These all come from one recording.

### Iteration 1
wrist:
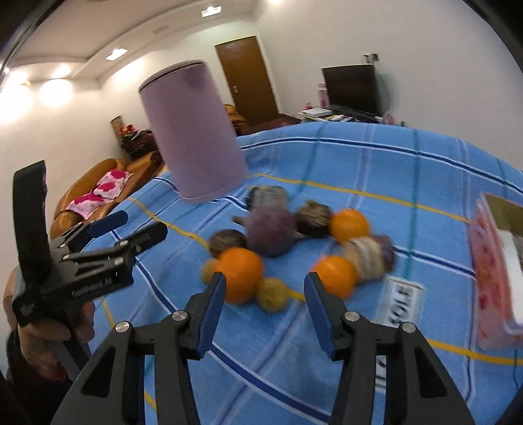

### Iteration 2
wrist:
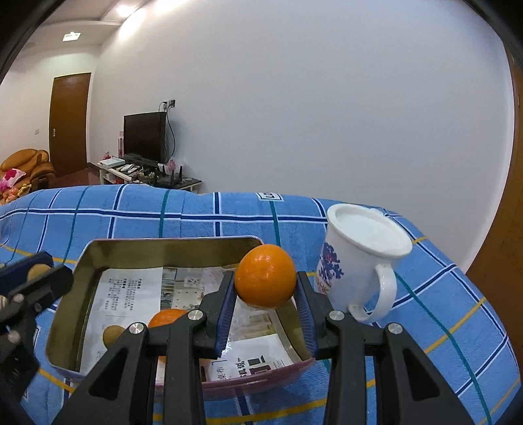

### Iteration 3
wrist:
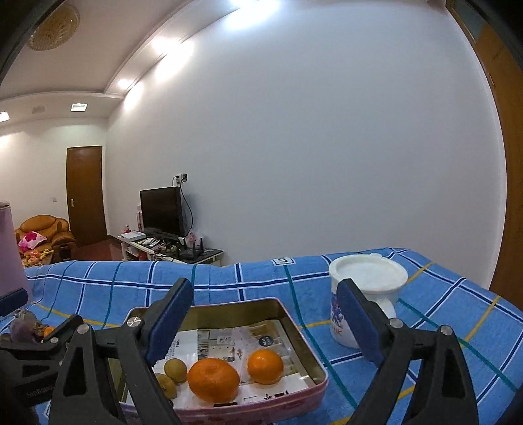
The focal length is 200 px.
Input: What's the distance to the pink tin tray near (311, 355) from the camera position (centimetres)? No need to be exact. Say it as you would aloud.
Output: fifteen centimetres
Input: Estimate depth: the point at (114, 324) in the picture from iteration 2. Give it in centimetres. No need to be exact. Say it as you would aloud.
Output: thirteen centimetres
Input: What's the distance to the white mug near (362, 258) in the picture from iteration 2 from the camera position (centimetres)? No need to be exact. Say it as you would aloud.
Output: sixteen centimetres
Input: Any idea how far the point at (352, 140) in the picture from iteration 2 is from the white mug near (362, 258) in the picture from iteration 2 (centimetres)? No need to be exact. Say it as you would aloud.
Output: ninety-seven centimetres
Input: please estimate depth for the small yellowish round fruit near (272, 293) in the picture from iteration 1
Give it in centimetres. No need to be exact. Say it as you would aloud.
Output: fourteen centimetres
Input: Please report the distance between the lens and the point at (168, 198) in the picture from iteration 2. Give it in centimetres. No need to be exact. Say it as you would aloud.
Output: twenty-six centimetres
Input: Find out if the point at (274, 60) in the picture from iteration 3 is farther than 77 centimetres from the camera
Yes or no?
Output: yes
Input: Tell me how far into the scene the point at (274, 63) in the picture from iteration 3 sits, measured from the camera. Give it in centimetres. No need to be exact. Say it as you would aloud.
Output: one hundred eight centimetres
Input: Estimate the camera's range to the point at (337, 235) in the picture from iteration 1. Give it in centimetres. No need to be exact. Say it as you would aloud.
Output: eighteen centimetres
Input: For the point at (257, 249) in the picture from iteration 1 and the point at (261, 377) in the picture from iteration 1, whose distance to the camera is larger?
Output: the point at (257, 249) in the picture from iteration 1
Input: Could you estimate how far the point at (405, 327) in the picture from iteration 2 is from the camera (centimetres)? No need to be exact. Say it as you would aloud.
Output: seventeen centimetres
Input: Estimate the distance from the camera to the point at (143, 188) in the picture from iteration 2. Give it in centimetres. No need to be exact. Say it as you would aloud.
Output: twenty-six centimetres
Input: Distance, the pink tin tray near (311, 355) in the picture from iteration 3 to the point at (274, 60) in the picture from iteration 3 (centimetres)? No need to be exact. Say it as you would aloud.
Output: one hundred fifty-nine centimetres
